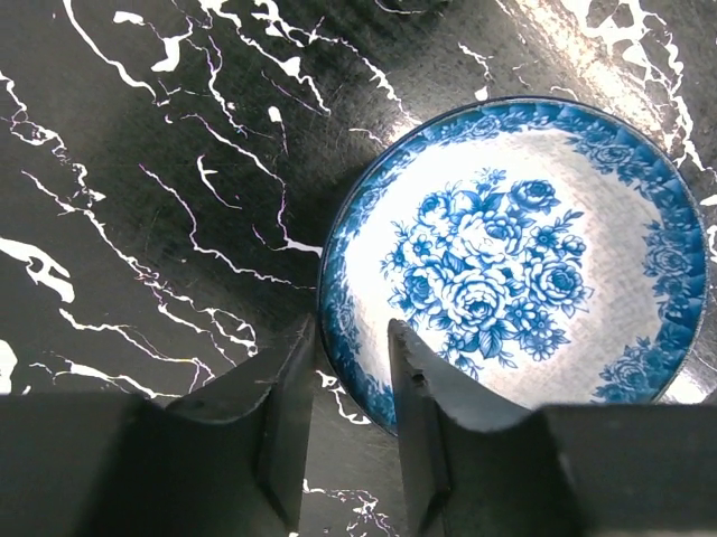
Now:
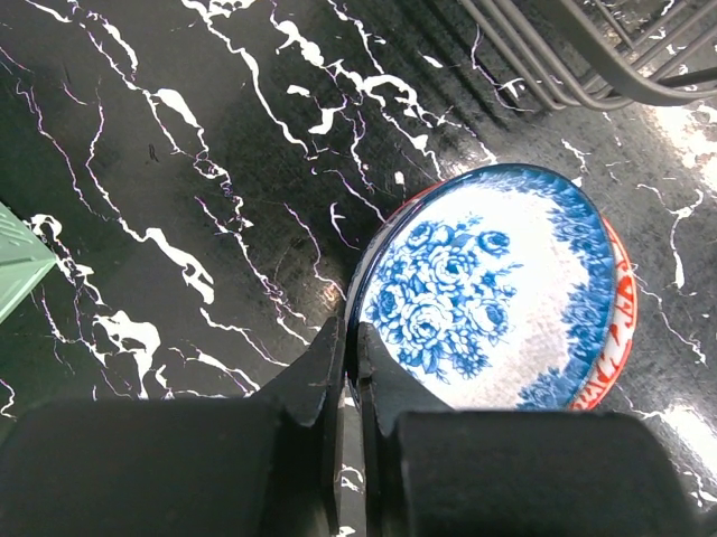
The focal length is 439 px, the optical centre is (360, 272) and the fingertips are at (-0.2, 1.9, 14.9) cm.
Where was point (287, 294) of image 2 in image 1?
[164, 276]
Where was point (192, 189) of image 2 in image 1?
[15, 162]
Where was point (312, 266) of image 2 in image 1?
[187, 237]
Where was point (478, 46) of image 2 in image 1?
out of view
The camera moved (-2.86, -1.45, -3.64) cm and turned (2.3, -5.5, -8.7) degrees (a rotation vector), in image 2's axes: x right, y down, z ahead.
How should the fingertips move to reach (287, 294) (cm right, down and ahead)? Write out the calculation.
In image 1: (164, 276)
Lens distortion: small
With the camera's turn undone = (164, 276) rotated by (-2.3, 5.5, 8.7) degrees = (213, 268)
Parallax in x = 213 - 287 = -74 px
Pixels from centre = 213 - 360 = -147 px
Depth = (focal length × move right - pixels from centre × move ahead) / parallax = (439 × (-2.86) - (-147) × (-3.64)) / (-74) = (-1255.54 - 535.08) / (-74) = -1790.62 / (-74) = 24.2 cm
Right of the camera = (x - centre x) × depth / focal length = (287 - 360) × 24.2 / 439 = -4.0 cm
Down from the camera = (y - centre y) × depth / focal length = (294 - 272) × 24.2 / 439 = 1.2 cm
Offset = (right, down, depth) - fingertips = (-4.0, 1.2, 24.2) - (-0.2, 1.9, 14.9) = (-3.8, -0.7, 9.3) cm
Between the fingers? no
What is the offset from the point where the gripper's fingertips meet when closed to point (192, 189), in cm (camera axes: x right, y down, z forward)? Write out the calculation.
In image 1: (15, 162)
Lens distortion: small
With the camera's turn undone = (15, 162) rotated by (-2.3, 5.5, 8.7) degrees = (99, 143)
Parallax in x = 99 - 192 = -93 px
Pixels from centre = 99 - 360 = -261 px
Depth = (focal length × move right - pixels from centre × move ahead) / parallax = (439 × (-2.86) - (-261) × (-3.64)) / (-93) = (-1255.54 - 950.04) / (-93) = -2205.58 / (-93) = 23.7 cm
Right of the camera = (x - centre x) × depth / focal length = (192 - 360) × 23.7 / 439 = -9.1 cm
Down from the camera = (y - centre y) × depth / focal length = (189 - 272) × 23.7 / 439 = -4.5 cm
Offset = (right, down, depth) - fingertips = (-9.1, -4.5, 23.7) - (-0.2, 1.9, 14.9) = (-8.9, -6.4, 8.8) cm
Between the fingers? no
